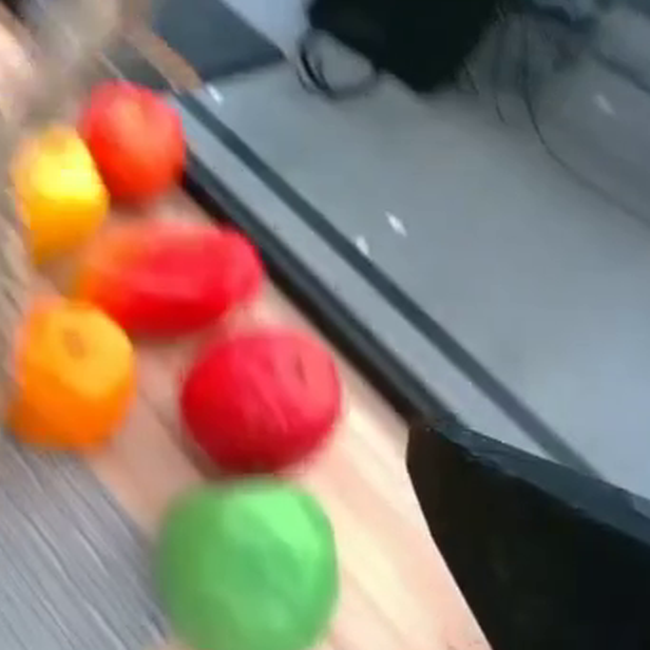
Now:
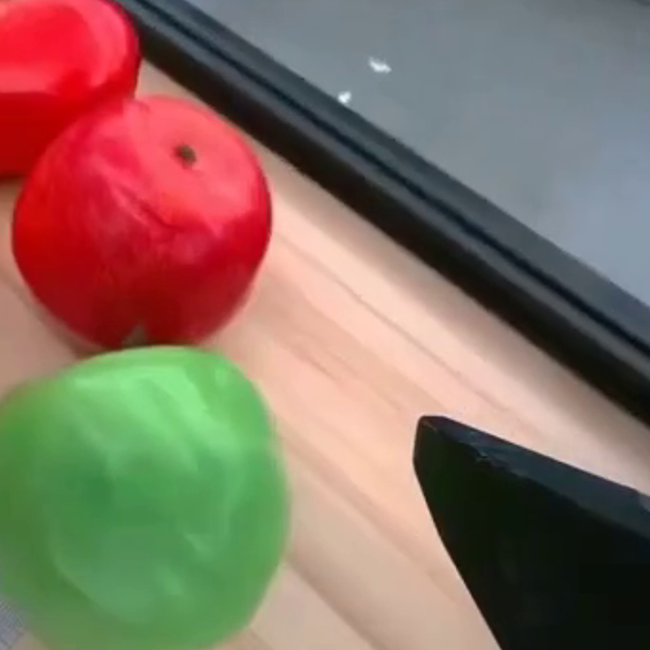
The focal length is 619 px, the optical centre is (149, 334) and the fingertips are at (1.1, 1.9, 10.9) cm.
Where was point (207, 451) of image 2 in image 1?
[306, 553]
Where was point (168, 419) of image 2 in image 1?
[287, 531]
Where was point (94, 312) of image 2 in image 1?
[228, 451]
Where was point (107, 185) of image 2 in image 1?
[256, 382]
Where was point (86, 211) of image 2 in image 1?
[241, 395]
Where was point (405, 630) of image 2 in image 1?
out of view
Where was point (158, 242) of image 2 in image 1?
[280, 420]
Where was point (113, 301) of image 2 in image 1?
[244, 447]
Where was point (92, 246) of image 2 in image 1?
[241, 415]
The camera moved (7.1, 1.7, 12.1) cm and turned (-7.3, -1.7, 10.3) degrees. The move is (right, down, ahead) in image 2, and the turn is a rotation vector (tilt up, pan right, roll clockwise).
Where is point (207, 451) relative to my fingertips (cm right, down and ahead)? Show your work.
Same point in image 1: (306, 553)
Lens distortion: small
Corrected for the turn = (306, 553) rotated by (7.3, 1.7, -10.3) degrees = (349, 438)
Shift in x = 349 - 207 = 142 px
Pixels from centre = 349 - 149 = 200 px
Depth = (focal length · move right - pixels from centre · move ahead) / shift = (619 · 7.1 - 200 · 12.1) / 142 = (4394.9 - 2420) / 142 = 1974.9 / 142 = 13.9 cm
Right of the camera = (x - centre x) · depth / focal length = (207 - 149) · 13.9 / 619 = 1.3 cm
Down from the camera = (y - centre y) · depth / focal length = (451 - 334) · 13.9 / 619 = 2.6 cm
Offset = (right, down, depth) - fingertips = (1.3, 2.6, 13.9) - (1.1, 1.9, 10.9) = (0.2, 0.7, 3.0) cm
Between the fingers? no
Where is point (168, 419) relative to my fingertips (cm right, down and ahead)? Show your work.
Same point in image 1: (287, 531)
Lens distortion: small
Corrected for the turn = (287, 531) rotated by (7.3, 1.7, -10.3) degrees = (327, 420)
Shift in x = 327 - 168 = 159 px
Pixels from centre = 327 - 149 = 178 px
Depth = (focal length · move right - pixels from centre · move ahead) / shift = (619 · 7.1 - 178 · 12.1) / 159 = (4394.9 - 2153.8) / 159 = 2241.1 / 159 = 14.1 cm
Right of the camera = (x - centre x) · depth / focal length = (168 - 149) · 14.1 / 619 = 0.4 cm
Down from the camera = (y - centre y) · depth / focal length = (419 - 334) · 14.1 / 619 = 1.9 cm
Offset = (right, down, depth) - fingertips = (0.4, 1.9, 14.1) - (1.1, 1.9, 10.9) = (-0.7, 0.0, 3.2) cm
Between the fingers? no
